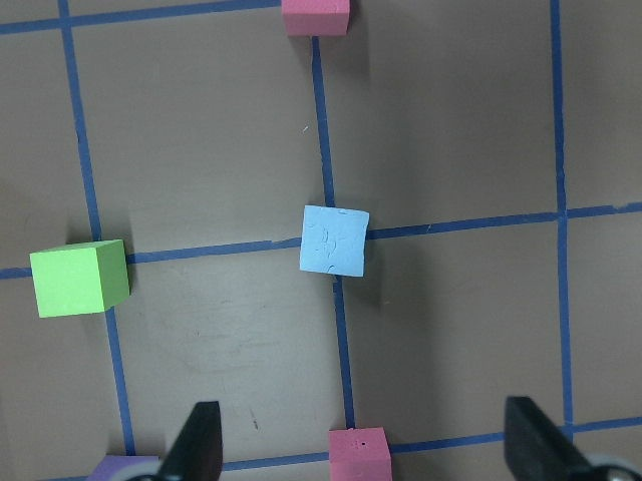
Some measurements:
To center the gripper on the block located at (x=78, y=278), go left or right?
left
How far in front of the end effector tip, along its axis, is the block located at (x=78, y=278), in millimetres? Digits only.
258
